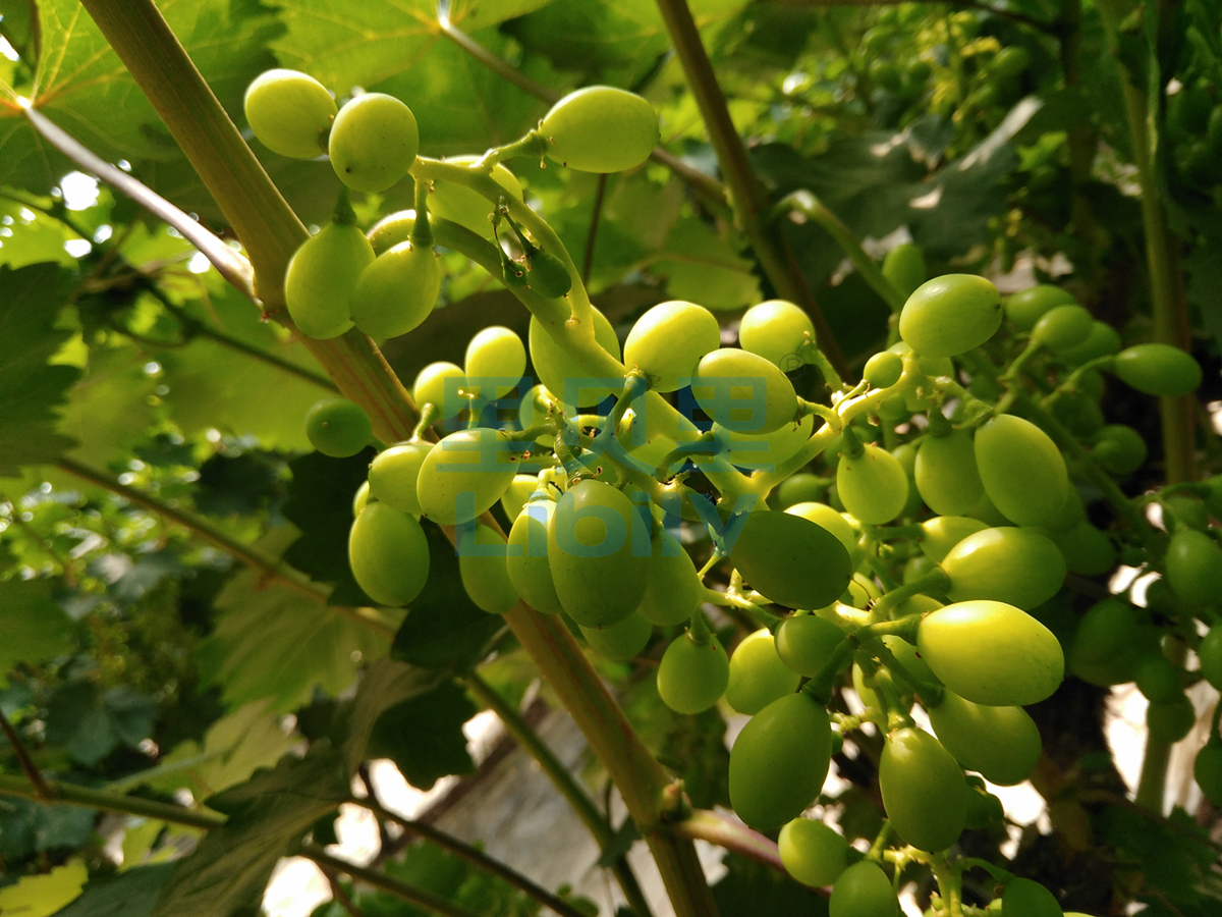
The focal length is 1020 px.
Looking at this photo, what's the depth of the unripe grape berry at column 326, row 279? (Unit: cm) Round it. 15 centimeters
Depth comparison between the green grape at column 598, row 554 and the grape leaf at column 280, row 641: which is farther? the grape leaf
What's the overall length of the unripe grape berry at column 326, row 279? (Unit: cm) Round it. 2 centimeters
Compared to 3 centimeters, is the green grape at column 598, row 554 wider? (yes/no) no
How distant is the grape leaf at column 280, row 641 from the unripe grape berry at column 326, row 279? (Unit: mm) 247 millimeters
